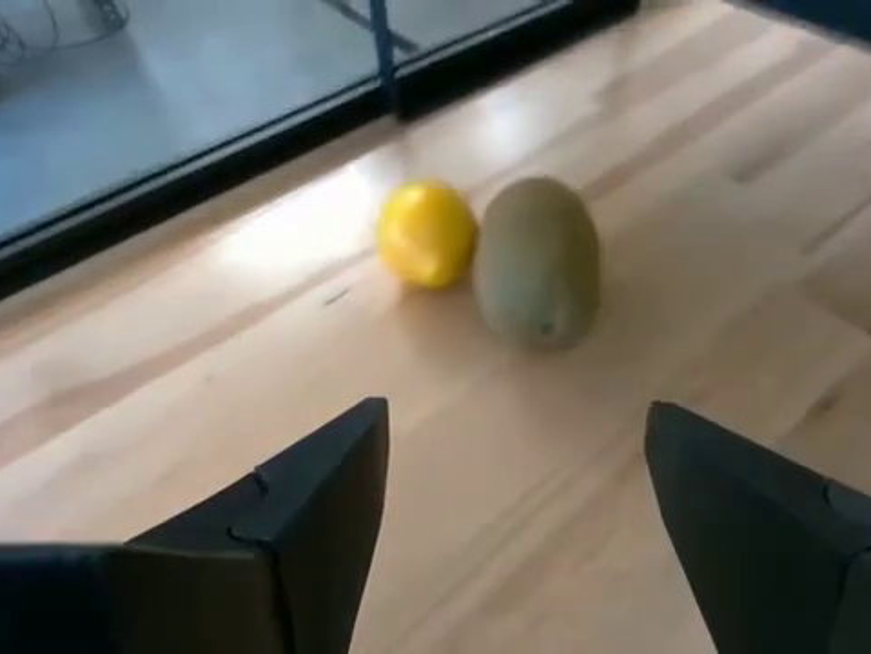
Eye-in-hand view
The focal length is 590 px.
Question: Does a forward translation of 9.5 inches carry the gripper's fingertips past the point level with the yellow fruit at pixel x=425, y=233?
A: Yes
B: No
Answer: A

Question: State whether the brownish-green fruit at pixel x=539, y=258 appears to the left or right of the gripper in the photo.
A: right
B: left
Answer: A

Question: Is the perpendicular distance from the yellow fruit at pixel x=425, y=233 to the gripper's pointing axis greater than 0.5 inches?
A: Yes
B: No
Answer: A

